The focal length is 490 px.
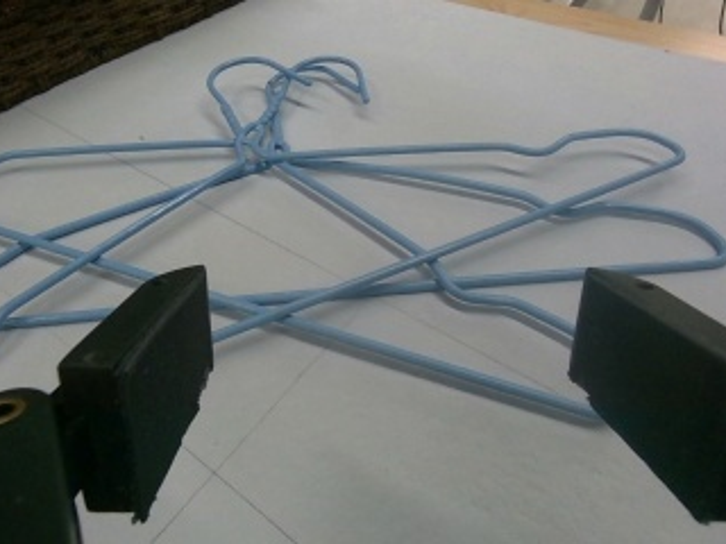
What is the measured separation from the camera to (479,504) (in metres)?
0.156

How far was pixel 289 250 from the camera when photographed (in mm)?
229

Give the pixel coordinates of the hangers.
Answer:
[411,261]

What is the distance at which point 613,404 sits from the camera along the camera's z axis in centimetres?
8.9

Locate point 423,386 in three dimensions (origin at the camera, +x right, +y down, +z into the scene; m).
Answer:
(0.022, 0.042, 0.183)

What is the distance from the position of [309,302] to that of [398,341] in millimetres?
40

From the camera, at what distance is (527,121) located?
29.7cm

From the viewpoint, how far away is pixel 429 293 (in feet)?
0.694

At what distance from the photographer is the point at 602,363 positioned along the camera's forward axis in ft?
0.297

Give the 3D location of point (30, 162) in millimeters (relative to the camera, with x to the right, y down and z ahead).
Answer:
(-193, -64, 278)

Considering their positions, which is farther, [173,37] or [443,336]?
[173,37]

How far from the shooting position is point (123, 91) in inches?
12.91

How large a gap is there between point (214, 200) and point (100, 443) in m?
0.203

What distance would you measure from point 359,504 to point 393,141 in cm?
19.9

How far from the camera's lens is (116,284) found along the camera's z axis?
0.217 meters

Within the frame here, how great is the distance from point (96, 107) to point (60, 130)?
2.9 centimetres

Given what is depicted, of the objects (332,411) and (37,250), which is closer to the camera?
(332,411)

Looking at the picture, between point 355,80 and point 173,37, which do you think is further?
point 173,37
